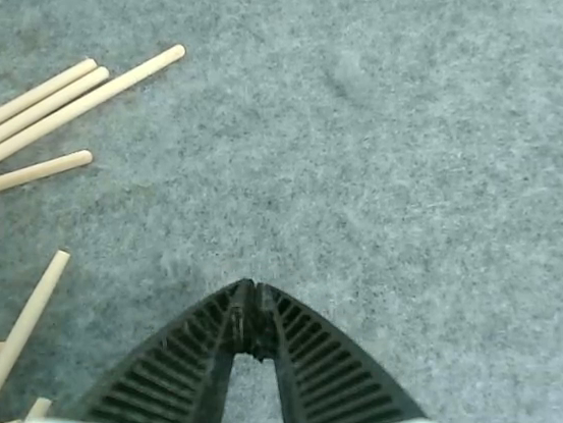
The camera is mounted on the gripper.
quick q: pixel (462,105) under 30 centimetres from the cam? Return JSON.
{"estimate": true}
quick q: pixel (307,365) under 20 centimetres from the cam? Return JSON.
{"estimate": true}
quick q: pixel (514,358) under 20 centimetres from the cam? Return JSON.
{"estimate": true}
quick q: pixel (90,196) under 30 centimetres from the cam? Return JSON.
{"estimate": true}
quick q: pixel (273,223) under 8 centimetres from the cam? Return JSON.
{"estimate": false}
quick q: pixel (354,111) under 8 centimetres from the cam? Return JSON.
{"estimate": false}
